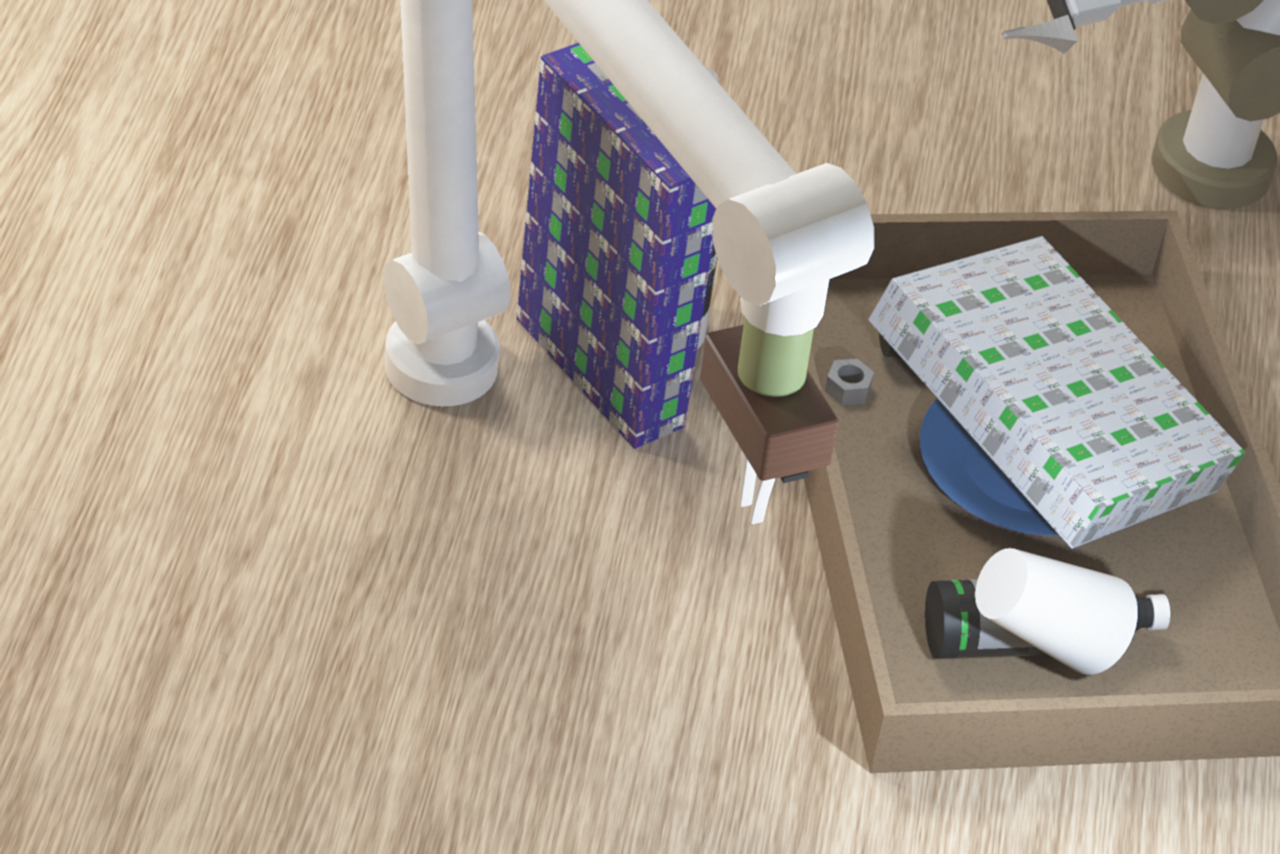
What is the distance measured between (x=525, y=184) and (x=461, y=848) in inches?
31.50

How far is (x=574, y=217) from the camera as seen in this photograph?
261.3 centimetres

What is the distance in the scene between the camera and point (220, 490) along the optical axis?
102.11 inches

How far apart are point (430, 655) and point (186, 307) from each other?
0.466 metres

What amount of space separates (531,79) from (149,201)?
42.4cm

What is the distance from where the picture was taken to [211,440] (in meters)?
2.634

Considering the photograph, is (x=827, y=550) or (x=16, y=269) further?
(x=16, y=269)

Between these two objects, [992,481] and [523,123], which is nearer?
[992,481]

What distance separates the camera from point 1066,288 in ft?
8.872

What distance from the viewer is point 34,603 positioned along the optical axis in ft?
8.151

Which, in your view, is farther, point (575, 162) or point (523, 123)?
point (523, 123)

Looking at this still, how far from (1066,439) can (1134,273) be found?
407mm

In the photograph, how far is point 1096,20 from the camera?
9.147ft

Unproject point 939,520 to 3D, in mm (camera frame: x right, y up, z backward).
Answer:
(265, -83, -2648)

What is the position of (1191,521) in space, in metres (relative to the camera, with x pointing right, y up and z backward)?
(0.494, -0.085, -2.678)

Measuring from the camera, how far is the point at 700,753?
244.2 cm

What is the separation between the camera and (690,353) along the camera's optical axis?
8.629 feet
